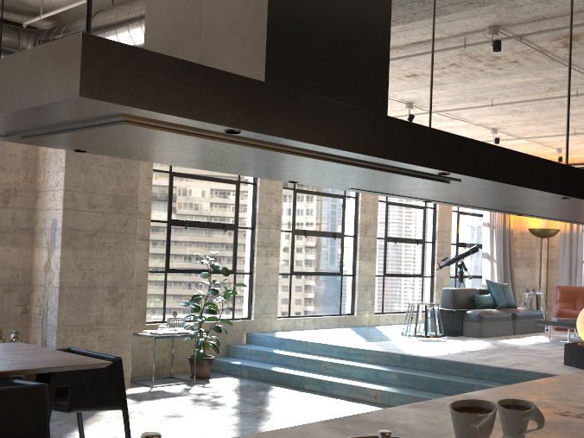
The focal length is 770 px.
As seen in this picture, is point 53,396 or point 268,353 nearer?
point 53,396

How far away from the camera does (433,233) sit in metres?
13.9

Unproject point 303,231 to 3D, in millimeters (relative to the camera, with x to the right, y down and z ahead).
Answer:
(176, 182, 11427)

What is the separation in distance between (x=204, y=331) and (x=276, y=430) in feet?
22.3

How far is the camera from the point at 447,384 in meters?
7.82

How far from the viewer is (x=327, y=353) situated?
9.45 metres

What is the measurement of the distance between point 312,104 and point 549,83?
26.8ft

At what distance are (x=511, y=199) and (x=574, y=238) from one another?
45.4 feet

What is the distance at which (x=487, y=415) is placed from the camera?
7.13 ft

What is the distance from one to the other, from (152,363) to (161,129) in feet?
27.7

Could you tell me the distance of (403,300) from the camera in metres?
13.2

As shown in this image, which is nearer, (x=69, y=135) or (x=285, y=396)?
(x=69, y=135)

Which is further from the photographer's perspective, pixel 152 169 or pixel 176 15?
pixel 152 169

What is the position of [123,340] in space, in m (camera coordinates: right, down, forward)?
(-1.84, 1.34, 8.43)

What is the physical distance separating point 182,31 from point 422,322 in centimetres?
1234

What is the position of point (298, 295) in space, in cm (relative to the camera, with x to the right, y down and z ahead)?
(10, 113, 1135)

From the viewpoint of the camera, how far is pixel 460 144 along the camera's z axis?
1780 mm

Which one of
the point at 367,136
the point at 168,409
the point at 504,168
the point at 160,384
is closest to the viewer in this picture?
the point at 367,136

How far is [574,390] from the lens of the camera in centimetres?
339

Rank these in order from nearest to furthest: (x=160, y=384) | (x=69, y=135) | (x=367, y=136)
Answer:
(x=69, y=135) → (x=367, y=136) → (x=160, y=384)

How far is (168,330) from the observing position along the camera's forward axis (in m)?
8.88

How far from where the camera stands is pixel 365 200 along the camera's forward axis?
488 inches

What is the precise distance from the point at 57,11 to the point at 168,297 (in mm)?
4002
